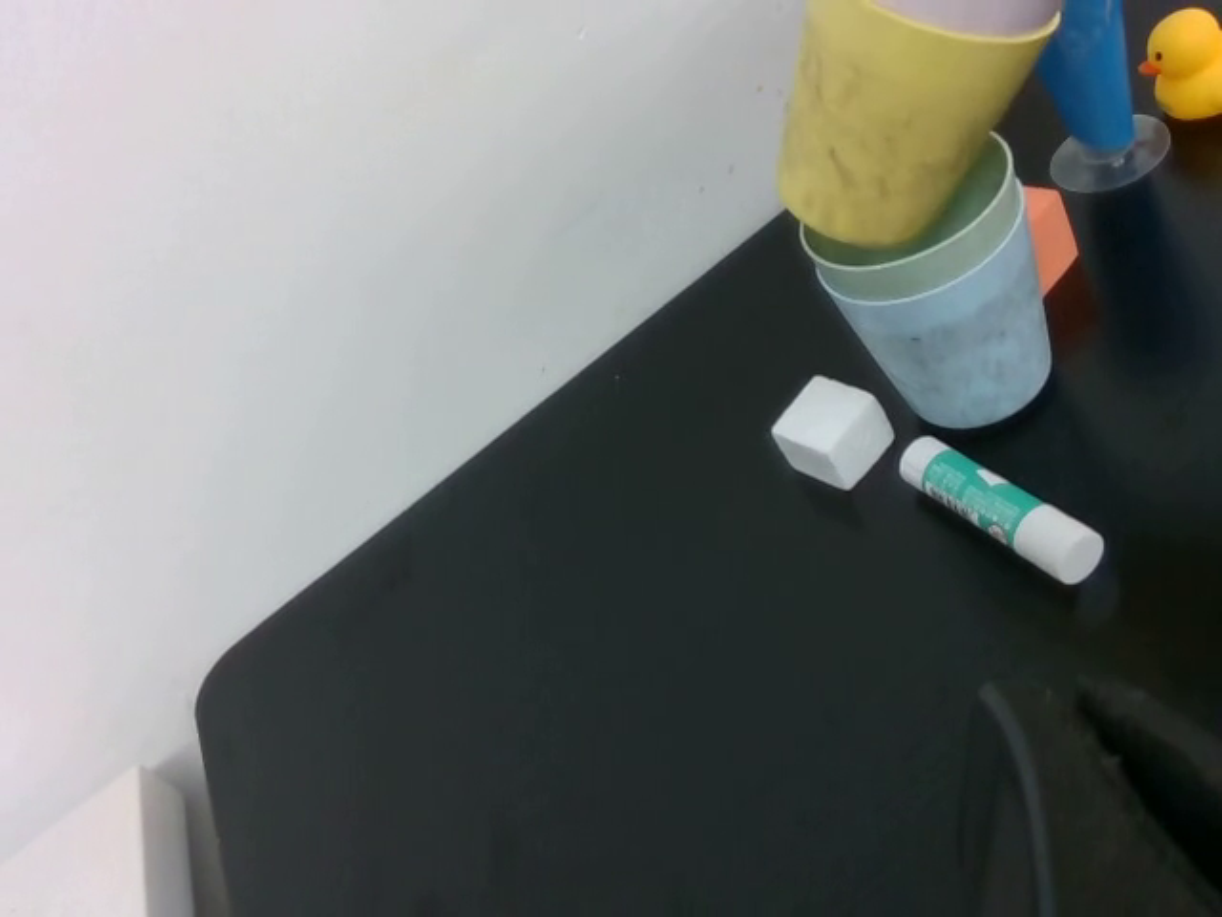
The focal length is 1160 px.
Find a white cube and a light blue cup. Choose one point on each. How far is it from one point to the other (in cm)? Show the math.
White cube: pixel (833, 430), depth ≈ 48.2 cm
Light blue cup: pixel (965, 352), depth ≈ 44.3 cm
Difference in the image plane ≈ 5.1 cm
Depth difference = 48.2 − 44.3 = 3.9 cm
Total distance = √(difference in the image plane² + depth difference²) = √(5.1² + 3.9²) = 6.4 cm
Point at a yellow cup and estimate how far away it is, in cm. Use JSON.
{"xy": [898, 104], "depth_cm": 34.0}
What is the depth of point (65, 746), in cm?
62.5
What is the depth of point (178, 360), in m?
0.551
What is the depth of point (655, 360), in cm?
62.7
